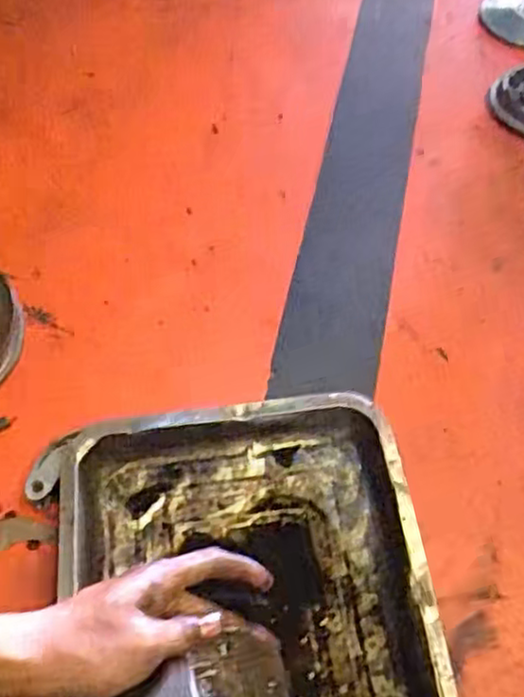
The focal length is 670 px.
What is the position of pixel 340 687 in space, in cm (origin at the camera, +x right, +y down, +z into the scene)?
(5.6, 23.9, 49.2)

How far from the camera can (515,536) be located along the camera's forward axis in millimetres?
555

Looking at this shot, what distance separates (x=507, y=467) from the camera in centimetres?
58.3

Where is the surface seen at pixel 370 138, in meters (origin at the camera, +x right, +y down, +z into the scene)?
(0.129, -0.251, 0.781)

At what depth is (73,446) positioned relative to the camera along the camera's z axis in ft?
1.80

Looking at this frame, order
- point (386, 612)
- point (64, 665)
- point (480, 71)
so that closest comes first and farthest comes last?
point (64, 665)
point (386, 612)
point (480, 71)

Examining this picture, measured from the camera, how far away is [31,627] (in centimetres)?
38.4

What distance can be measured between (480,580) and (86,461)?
1.067 ft

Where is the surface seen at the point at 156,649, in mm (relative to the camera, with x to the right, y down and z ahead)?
(-59, 169, 391)

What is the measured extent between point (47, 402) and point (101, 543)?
137 millimetres

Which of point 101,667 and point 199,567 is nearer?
point 101,667

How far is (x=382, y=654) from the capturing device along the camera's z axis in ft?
1.63

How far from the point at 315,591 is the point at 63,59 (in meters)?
0.70

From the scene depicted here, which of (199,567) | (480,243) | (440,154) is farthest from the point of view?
(440,154)

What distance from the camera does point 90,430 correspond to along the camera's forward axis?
0.55 metres

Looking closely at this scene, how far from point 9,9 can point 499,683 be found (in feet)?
2.92

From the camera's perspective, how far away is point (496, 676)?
1.653ft

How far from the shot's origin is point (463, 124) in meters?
0.81

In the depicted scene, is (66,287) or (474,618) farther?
(66,287)

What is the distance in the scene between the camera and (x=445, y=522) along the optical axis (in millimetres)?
557

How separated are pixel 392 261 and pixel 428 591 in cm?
33.4

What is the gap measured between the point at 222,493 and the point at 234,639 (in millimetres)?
133

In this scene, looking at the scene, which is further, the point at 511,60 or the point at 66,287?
the point at 511,60
